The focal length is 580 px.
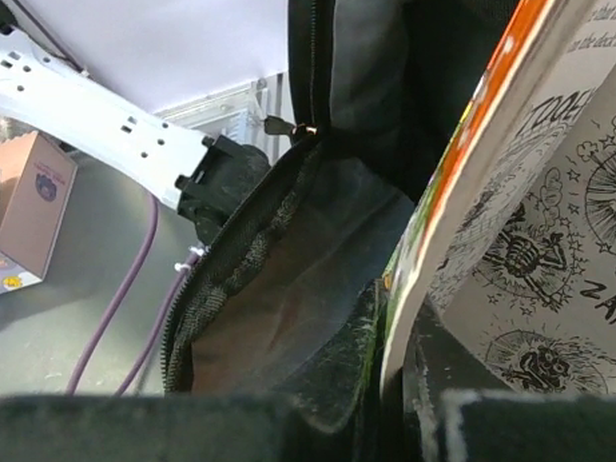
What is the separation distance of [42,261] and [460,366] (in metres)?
0.783

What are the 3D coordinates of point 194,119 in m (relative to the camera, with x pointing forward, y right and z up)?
(0.852, -0.157, 0.159)

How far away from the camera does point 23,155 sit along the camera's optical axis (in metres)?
0.817

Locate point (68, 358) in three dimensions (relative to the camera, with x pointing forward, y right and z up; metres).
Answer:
(0.687, -0.259, -0.141)

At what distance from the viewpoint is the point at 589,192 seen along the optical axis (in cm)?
17.1

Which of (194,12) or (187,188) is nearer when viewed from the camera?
(187,188)

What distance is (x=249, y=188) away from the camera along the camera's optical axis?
53.6 cm

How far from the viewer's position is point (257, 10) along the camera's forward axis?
762 mm

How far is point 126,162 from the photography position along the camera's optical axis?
20.75 inches

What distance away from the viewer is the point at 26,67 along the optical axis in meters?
0.514

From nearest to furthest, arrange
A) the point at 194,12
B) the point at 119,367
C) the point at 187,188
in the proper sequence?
1. the point at 187,188
2. the point at 119,367
3. the point at 194,12

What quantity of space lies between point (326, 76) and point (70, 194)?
2.264ft

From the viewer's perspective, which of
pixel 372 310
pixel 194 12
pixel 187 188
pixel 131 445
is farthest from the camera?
pixel 194 12

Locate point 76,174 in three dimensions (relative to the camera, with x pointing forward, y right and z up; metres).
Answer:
(0.893, -0.328, 0.083)

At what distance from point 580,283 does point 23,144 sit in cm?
81.0

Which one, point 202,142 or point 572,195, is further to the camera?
point 202,142

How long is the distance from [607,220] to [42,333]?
697mm

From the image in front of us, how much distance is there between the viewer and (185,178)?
52.5 cm

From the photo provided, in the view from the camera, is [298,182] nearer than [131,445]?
No

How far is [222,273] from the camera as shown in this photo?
9.30 inches

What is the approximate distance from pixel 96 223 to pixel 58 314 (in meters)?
0.131

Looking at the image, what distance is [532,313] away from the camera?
19.5 centimetres

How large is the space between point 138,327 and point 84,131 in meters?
0.241
